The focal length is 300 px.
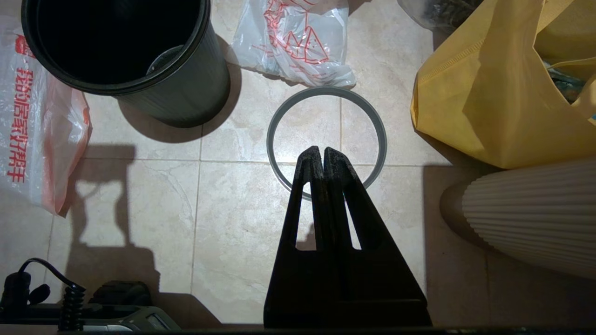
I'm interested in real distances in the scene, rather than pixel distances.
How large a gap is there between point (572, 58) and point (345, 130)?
41.1cm

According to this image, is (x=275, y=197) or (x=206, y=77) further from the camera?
(x=275, y=197)

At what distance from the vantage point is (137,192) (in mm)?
642

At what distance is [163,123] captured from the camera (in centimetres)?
66.5

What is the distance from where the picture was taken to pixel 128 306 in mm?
434

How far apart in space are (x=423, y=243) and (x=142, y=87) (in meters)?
0.585

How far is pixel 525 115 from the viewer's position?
41.3cm

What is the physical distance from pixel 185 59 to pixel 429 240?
56.6cm

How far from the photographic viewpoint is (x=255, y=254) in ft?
2.035

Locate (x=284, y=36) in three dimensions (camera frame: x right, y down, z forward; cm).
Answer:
(-2.6, -25.0, 59.0)

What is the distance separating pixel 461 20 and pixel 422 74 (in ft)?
0.507

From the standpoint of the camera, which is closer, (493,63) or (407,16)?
(493,63)

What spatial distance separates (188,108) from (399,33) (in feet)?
1.598

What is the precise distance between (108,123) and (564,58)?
90.0 cm

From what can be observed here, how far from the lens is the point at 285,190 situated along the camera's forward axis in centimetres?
63.8

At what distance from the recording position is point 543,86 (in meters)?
0.367

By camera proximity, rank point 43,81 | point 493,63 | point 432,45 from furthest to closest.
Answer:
point 432,45 → point 43,81 → point 493,63

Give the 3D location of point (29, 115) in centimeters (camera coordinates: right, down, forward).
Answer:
(-51.1, -9.1, 56.5)

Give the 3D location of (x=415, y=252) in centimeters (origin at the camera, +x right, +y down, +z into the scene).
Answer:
(24.4, 18.4, 61.8)

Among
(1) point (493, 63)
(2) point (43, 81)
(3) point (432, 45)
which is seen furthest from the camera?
(3) point (432, 45)

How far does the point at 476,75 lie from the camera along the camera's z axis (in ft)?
1.587

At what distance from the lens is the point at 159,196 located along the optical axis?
641mm

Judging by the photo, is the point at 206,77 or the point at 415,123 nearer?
the point at 206,77
